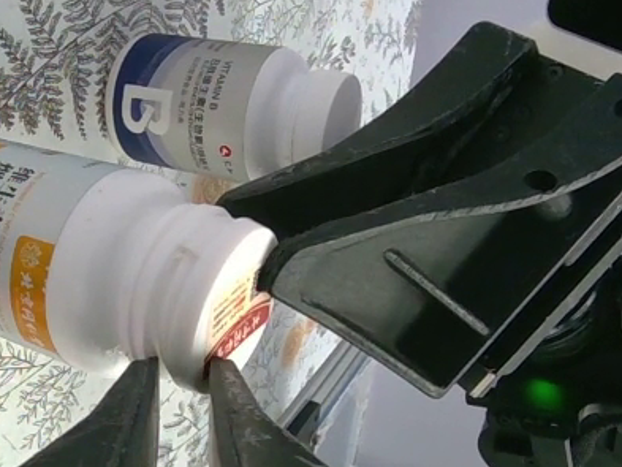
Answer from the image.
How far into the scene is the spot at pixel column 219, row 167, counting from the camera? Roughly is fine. Maybe 25 centimeters.
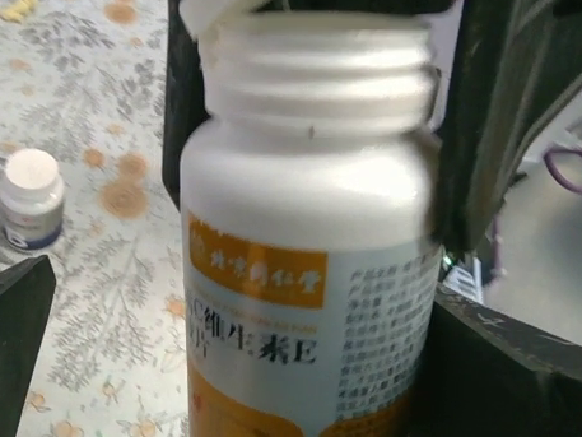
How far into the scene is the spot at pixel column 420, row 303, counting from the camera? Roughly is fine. Maybe 10 centimeters.
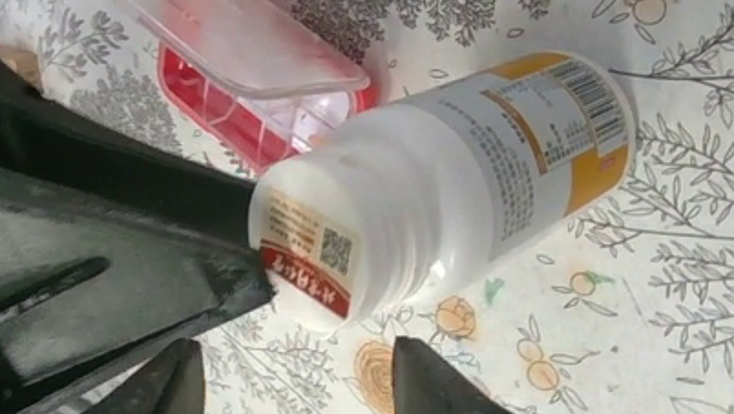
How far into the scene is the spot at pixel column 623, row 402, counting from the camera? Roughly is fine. Maybe 26 centimeters.
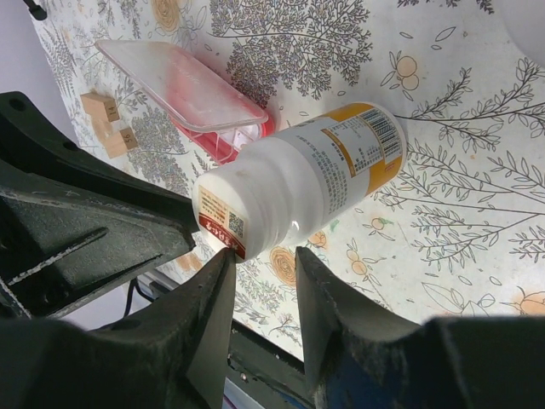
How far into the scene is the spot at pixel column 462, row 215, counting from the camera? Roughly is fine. Maybe 19 centimeters.
